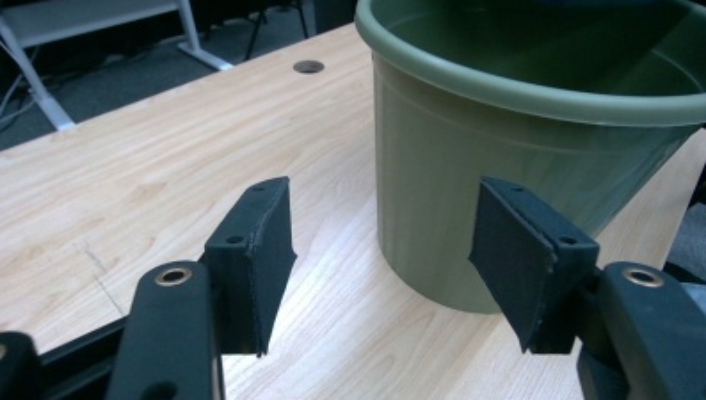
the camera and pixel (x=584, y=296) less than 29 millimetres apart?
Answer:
no
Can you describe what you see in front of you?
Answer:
I see a light wood-grain tabletop with a large green bucket-like container standing on it, partly behind my right gripper finger. My two dark gripper fingers are open in the foreground. Beyond the table there is a dark floor and the pale legs of another piece of furniture.
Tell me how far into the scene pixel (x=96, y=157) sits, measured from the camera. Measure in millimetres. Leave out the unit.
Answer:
428
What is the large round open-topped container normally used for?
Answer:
It is normally used for holding rubbish or other loose items.
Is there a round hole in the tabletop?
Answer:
Yes, there is a round hole near the far edge of the tabletop.
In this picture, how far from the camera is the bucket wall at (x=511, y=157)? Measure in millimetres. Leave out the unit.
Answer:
190
